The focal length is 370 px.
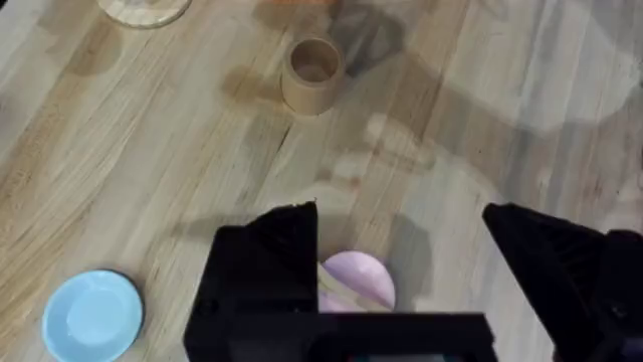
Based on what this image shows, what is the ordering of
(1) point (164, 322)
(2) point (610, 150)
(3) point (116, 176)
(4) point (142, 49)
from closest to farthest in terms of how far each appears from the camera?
(1) point (164, 322) → (3) point (116, 176) → (4) point (142, 49) → (2) point (610, 150)

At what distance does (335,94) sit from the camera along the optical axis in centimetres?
36.1

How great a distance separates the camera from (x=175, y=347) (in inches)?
12.60

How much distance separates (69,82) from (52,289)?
0.196m

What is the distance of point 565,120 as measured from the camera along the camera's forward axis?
1.358 ft

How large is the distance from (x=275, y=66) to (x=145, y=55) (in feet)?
0.438

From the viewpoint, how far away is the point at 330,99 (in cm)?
36.1

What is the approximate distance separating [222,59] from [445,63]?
0.246m

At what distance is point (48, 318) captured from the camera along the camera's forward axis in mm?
304

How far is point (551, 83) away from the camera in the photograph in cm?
42.2

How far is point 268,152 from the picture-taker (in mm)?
368

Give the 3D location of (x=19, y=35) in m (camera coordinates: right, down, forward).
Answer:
(-0.299, -0.149, 0.365)

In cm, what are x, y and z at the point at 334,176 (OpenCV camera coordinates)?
(1.6, -0.8, 37.0)

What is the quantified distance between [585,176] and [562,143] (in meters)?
0.043

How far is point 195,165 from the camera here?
1.170ft

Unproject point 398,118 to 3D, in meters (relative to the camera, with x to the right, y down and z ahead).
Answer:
(0.085, -0.071, 0.392)

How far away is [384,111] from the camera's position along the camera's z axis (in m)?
0.392

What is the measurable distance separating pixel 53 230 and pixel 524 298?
0.451 m

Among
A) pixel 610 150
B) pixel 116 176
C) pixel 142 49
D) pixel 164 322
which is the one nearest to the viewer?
pixel 164 322

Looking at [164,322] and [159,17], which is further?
[159,17]

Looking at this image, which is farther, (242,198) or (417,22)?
(417,22)

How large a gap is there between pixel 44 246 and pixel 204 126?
0.177 metres

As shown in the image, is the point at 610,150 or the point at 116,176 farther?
the point at 610,150
